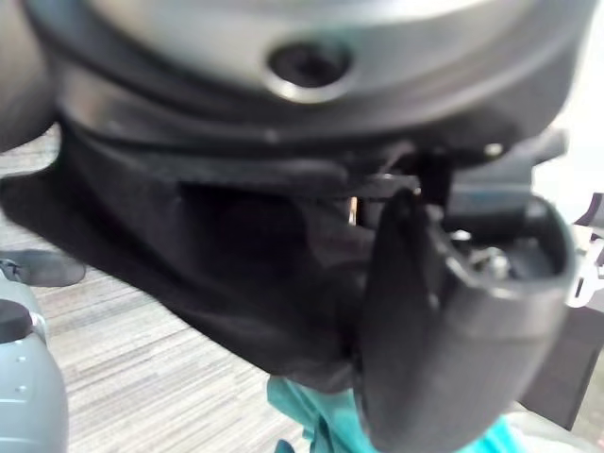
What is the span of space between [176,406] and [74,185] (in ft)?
3.04

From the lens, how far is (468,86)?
43 mm

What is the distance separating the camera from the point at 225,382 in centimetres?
88.9

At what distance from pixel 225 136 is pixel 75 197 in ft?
0.17

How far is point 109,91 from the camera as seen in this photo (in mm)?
46

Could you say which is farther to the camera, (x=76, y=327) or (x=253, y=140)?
(x=76, y=327)

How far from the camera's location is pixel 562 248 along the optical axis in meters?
0.05

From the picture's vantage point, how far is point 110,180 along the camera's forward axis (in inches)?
2.75

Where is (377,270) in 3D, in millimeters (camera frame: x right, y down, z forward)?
(15, 7, 67)

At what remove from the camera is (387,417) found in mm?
67

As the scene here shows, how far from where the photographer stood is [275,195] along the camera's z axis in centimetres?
8.3

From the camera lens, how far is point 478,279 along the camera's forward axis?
4.4 centimetres

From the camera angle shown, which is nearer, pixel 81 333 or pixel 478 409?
pixel 478 409

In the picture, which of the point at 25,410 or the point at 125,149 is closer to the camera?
the point at 125,149

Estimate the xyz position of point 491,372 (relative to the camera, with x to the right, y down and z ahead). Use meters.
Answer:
(0.031, 0.023, 0.050)

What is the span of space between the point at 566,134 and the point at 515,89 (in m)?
0.02

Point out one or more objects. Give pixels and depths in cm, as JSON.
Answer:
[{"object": "black garment", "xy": [226, 273], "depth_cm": 8.6}]
